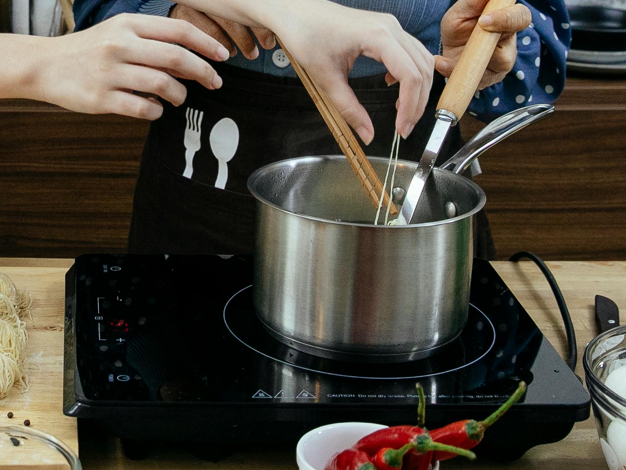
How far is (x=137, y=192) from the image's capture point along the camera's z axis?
5.31 ft

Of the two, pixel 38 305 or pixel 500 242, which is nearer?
pixel 38 305

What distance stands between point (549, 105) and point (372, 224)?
11.6 inches

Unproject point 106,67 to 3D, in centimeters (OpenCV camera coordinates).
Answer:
(-20, -16, 101)

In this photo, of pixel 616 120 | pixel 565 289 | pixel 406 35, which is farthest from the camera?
pixel 616 120

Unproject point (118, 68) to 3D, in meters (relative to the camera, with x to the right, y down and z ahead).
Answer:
(-0.19, -0.16, 1.01)

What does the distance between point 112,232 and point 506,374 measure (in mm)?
1553

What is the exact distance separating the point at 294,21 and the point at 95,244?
1.38m

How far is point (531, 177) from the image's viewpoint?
7.99 feet

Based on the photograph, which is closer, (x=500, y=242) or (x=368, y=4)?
(x=368, y=4)

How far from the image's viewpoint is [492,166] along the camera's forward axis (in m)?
2.41

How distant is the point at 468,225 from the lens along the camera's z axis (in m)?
0.96

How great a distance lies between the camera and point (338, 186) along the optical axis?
116 cm

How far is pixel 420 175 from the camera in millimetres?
1031

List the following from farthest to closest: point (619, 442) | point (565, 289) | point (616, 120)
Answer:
1. point (616, 120)
2. point (565, 289)
3. point (619, 442)

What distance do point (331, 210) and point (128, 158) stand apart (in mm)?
1250

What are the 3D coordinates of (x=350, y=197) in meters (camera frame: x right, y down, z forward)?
(0.04, -0.04, 1.16)

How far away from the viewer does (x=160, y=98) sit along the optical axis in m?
1.28

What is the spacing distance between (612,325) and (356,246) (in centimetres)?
48

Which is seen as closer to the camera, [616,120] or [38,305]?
[38,305]

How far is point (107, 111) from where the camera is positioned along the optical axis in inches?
39.3

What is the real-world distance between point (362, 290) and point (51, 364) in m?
0.33

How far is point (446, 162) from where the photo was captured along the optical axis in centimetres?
108
